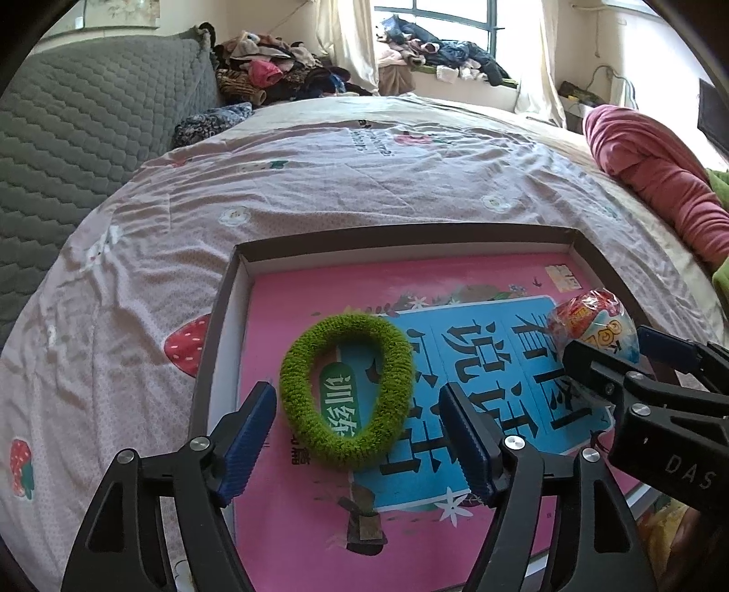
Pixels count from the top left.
Input: Need the closer of the spot at pixel (403, 161) and the spot at pixel (582, 335) to the camera.
Output: spot at pixel (582, 335)
Input: Please tell me the depth of the spot at pixel (346, 377) as seen from the camera. Answer in centimeters. Number only.
Output: 15.3
Input: Given 50 cm, is the spot at pixel (393, 239) nearer the camera than that? (Y/N)
Output: Y
Input: Tell me the distance between the camera and the spot at pixel (312, 151). Answer in centimeters. Number only.
Output: 37.4
Input: How far do you reckon the spot at pixel (582, 335) is from the spot at pixel (403, 161), in centimeters? Number only.
Output: 30.5
Input: Which has the larger distance to the camera, the spot at pixel (300, 418) or the spot at pixel (557, 387)?
Output: spot at pixel (557, 387)
Input: how far the spot at pixel (393, 239) from the spot at pixel (312, 151)
Answer in centimeters. Number only.
Output: 27.6
